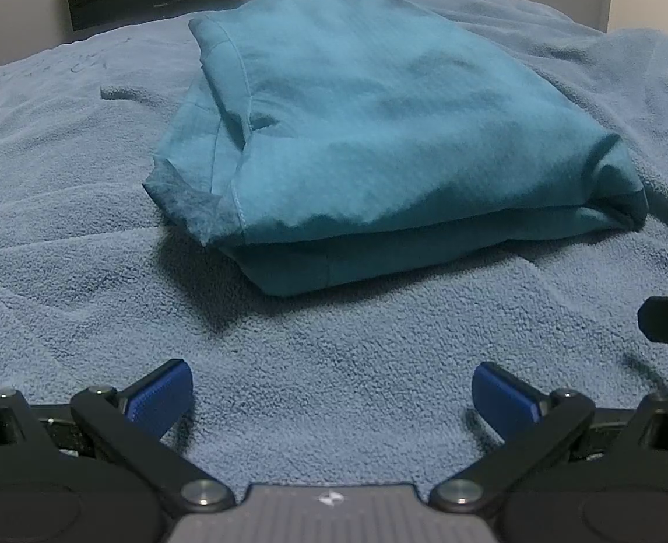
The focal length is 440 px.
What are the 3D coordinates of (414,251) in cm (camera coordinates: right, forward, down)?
(4.1, 21.6, -1.0)

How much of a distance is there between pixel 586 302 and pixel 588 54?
0.509 metres

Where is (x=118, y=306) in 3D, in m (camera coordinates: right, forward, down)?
(-0.112, 0.206, 0.019)

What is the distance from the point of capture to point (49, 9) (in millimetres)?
1441

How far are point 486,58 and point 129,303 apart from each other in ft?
0.960

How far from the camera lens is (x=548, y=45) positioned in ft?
1.823

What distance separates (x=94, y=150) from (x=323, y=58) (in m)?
0.221

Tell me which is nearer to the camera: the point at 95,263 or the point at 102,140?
the point at 95,263

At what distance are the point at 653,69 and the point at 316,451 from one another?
58.7 centimetres

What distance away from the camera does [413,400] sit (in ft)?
0.563

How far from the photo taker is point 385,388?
176 mm

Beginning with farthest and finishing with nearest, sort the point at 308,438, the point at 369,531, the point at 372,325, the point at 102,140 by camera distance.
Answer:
the point at 102,140 → the point at 372,325 → the point at 308,438 → the point at 369,531

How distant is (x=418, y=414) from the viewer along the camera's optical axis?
0.167 meters

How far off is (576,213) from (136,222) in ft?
0.890

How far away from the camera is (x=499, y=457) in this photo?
0.071 metres

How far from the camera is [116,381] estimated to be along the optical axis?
0.554 ft

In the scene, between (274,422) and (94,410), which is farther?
(274,422)

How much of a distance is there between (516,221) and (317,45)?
0.223 m

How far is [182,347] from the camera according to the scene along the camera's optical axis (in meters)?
0.190

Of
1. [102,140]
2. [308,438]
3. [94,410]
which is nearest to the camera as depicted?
[94,410]

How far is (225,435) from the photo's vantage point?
15.8cm

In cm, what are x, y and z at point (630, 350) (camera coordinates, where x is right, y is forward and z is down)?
(14.6, 17.4, 4.0)

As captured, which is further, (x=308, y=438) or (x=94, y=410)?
(x=308, y=438)
